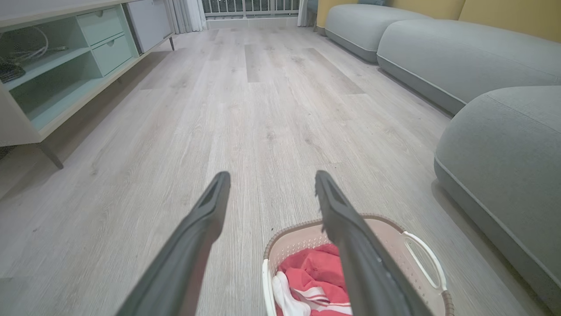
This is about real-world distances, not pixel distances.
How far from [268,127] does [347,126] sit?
0.39m

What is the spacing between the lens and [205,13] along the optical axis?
362.0cm

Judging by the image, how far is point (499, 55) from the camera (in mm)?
833

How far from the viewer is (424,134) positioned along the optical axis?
3.247ft

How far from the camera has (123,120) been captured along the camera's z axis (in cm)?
116.1

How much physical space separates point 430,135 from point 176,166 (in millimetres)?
1129

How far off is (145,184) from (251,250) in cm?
48.0

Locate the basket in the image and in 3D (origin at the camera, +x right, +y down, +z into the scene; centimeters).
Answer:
(289,233), at (2.3, 17.4, 45.2)

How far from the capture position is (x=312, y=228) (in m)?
0.48

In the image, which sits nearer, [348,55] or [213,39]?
[348,55]

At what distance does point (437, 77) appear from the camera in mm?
1130

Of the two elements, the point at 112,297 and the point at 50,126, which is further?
the point at 50,126

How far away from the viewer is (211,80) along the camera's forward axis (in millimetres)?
1619

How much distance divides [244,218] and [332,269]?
0.30 m

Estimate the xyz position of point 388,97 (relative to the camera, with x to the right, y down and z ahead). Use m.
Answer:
(0.682, -0.335, 1.322)

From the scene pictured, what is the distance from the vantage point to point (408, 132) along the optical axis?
39.58 inches

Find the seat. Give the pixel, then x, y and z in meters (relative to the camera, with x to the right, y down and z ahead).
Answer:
[504, 145], at (0.519, -0.012, 0.466)

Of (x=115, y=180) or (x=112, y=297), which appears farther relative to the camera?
(x=115, y=180)

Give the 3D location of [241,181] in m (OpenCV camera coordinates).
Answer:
(-0.134, 0.110, 0.778)
